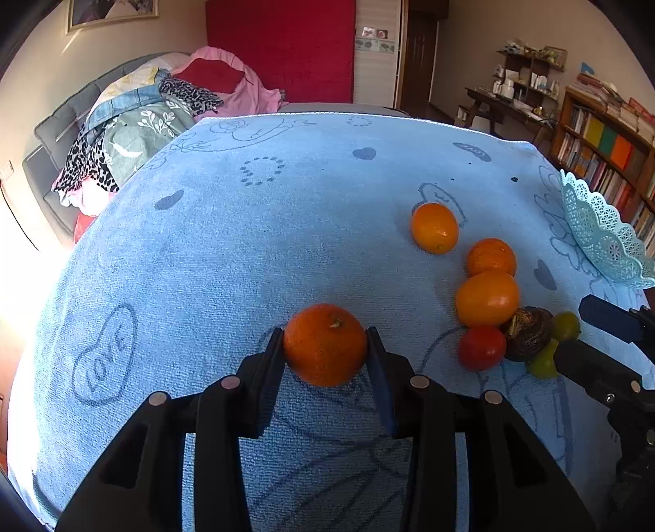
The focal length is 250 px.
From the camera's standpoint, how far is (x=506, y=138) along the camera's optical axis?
1871 millimetres

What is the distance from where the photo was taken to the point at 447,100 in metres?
3.241

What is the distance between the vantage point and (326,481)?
3.39 inches

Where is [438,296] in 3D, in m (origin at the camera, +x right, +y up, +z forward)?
(0.076, -0.018, 0.157)

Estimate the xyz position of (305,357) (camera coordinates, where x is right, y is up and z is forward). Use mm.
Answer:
(-8, -35, 98)

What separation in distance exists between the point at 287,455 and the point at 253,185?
230 mm

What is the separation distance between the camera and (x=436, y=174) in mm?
267

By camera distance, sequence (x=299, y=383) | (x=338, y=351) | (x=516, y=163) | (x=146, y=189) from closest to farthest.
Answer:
(x=338, y=351) < (x=299, y=383) < (x=146, y=189) < (x=516, y=163)

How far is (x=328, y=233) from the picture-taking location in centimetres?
19.2

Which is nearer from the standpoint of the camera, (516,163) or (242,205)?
(242,205)

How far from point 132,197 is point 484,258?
358 mm

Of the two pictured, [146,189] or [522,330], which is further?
[146,189]

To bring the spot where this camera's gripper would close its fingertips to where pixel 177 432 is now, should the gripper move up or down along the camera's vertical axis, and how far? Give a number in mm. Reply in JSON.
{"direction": "down", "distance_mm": 18}

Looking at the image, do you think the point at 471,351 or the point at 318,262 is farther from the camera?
the point at 318,262

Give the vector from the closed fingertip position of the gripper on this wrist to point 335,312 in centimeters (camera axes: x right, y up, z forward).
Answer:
(0.5, 1.6, -2.1)

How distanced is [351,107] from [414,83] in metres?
3.545

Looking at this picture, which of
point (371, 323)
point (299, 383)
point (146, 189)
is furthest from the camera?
point (146, 189)

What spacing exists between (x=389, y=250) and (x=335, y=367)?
0.111 meters

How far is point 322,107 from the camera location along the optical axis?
1.738 meters

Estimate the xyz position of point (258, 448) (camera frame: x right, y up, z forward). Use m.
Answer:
(-0.032, -0.084, 0.095)

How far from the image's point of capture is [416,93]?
13.053 ft

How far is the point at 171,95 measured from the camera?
74.8cm

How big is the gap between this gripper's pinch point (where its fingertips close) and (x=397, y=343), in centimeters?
4.2

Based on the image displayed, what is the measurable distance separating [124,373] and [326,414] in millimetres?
123

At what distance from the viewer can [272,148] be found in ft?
0.963

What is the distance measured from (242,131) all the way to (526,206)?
42.4cm

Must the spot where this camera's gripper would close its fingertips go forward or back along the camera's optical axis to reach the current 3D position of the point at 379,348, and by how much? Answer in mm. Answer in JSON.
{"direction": "back", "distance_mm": 30}
